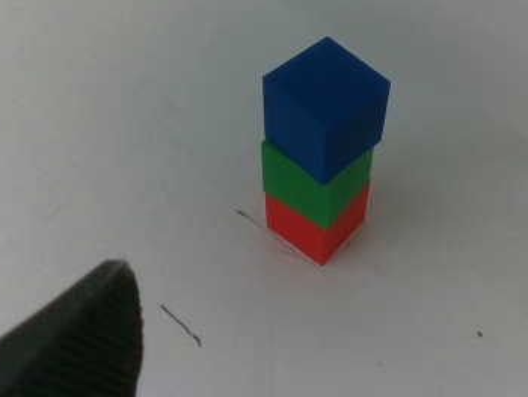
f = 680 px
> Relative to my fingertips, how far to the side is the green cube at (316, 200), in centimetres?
0.5 cm to the left.
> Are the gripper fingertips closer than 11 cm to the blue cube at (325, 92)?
Nope.
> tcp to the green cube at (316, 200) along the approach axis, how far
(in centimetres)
25.5 cm.
